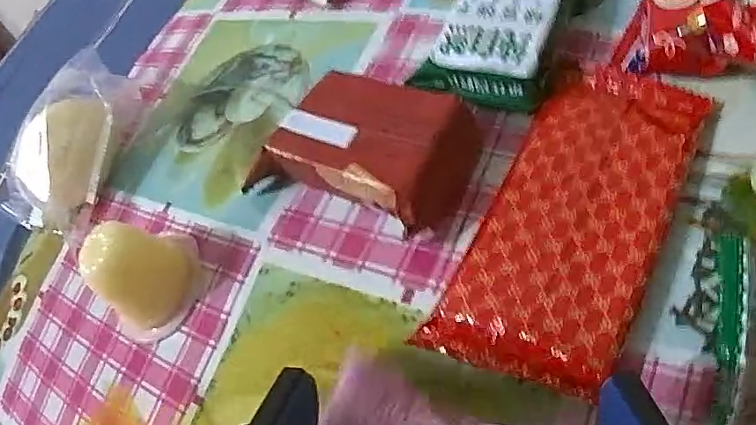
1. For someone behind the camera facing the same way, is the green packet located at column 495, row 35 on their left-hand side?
No
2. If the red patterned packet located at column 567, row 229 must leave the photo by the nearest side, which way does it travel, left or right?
Right
